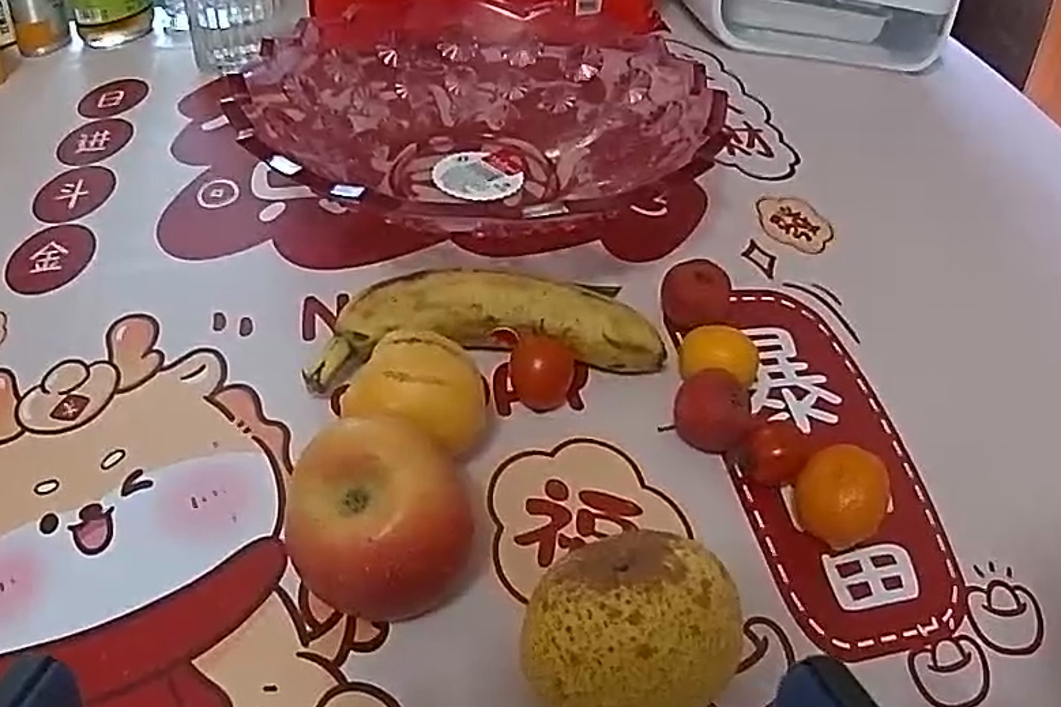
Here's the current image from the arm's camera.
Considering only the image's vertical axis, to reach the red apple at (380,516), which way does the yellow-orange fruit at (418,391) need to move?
down
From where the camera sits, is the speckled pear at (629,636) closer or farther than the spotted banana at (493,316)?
closer
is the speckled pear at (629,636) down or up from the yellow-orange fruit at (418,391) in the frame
down
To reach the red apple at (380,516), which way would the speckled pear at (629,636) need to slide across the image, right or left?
left
